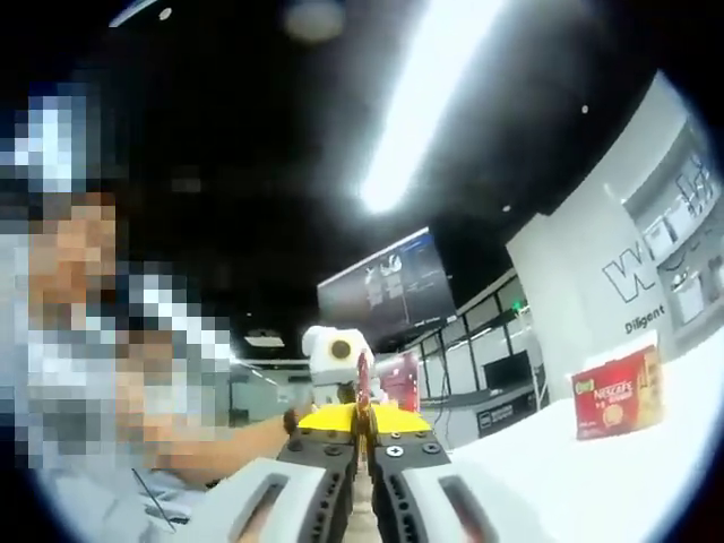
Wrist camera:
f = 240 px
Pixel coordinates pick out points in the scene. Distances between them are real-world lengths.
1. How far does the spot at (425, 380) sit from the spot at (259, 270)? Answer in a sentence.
The spot at (425, 380) lies at a distance from the spot at (259, 270) of about 396.5 cm.
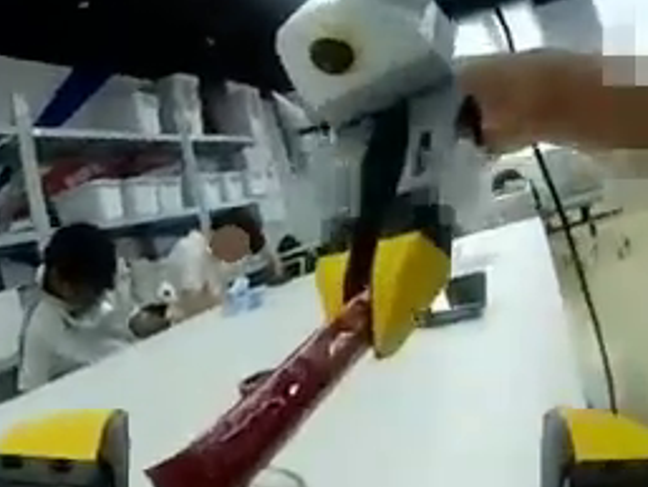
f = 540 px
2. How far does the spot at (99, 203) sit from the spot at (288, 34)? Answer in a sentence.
The spot at (99, 203) lies at a distance from the spot at (288, 34) of about 306.0 cm.
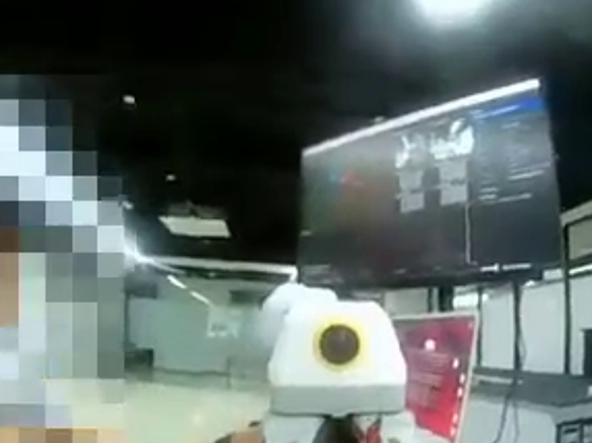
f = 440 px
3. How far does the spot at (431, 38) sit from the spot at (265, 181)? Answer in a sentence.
The spot at (431, 38) lies at a distance from the spot at (265, 181) of about 219.8 cm.
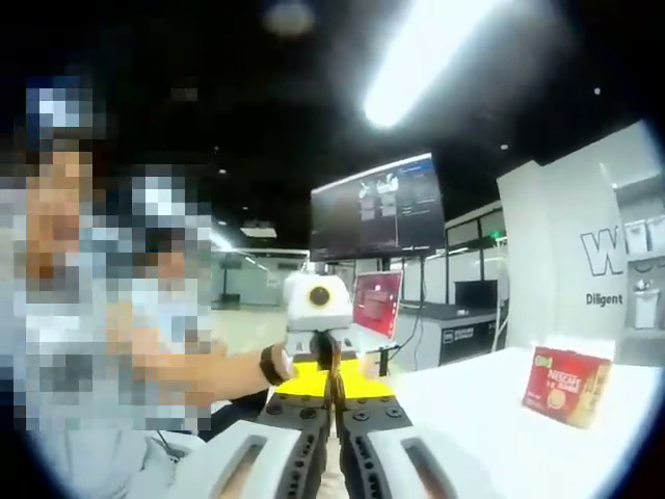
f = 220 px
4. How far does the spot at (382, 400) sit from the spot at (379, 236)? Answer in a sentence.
The spot at (382, 400) lies at a distance from the spot at (379, 236) of about 71.9 cm.
